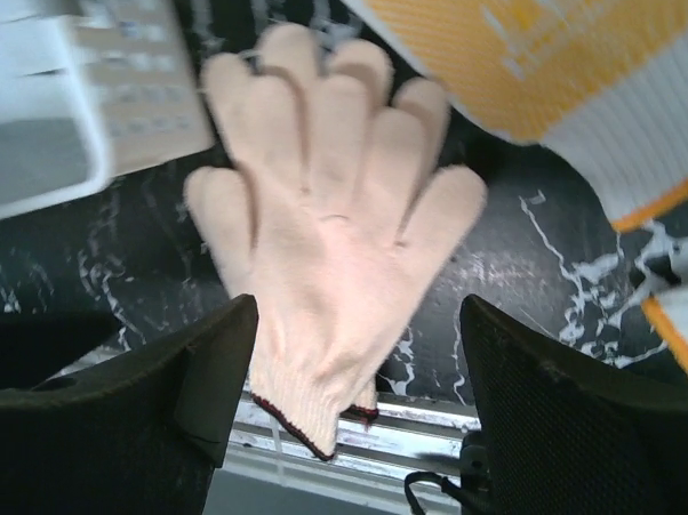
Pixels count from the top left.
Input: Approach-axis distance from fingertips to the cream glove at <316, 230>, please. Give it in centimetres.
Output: about 7.9 centimetres
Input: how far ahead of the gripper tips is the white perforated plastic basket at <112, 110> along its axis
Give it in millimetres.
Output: about 80 millimetres
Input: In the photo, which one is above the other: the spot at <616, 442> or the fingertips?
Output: the fingertips
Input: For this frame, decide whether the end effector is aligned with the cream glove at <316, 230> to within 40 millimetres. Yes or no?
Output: no
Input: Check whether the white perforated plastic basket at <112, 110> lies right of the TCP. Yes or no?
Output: no
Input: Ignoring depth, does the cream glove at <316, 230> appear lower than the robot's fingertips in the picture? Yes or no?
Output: no
